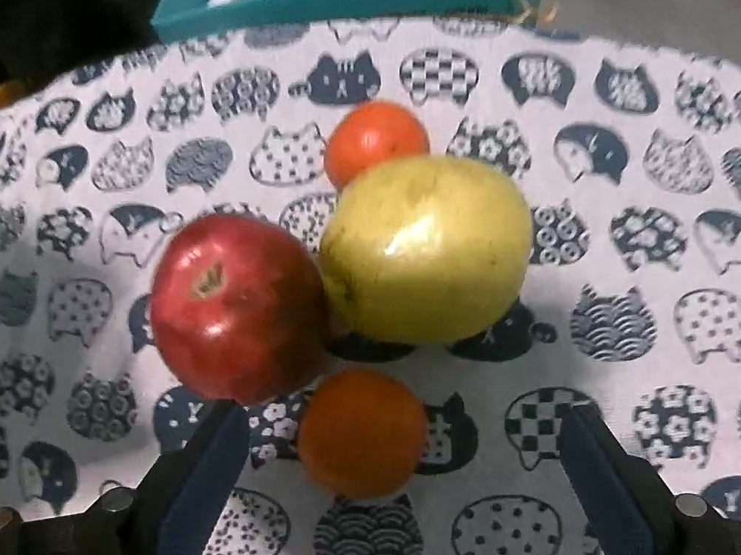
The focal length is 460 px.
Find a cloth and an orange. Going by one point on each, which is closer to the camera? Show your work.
Cloth: pixel (723, 286), depth ≈ 18.0 cm
Orange: pixel (364, 430), depth ≈ 13.6 cm
Depths: 13.6 < 18.0
Answer: orange
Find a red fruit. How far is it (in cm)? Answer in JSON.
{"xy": [240, 320], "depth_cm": 13.3}
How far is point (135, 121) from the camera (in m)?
0.231
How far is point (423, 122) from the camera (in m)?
0.222
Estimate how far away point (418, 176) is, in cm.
14.3
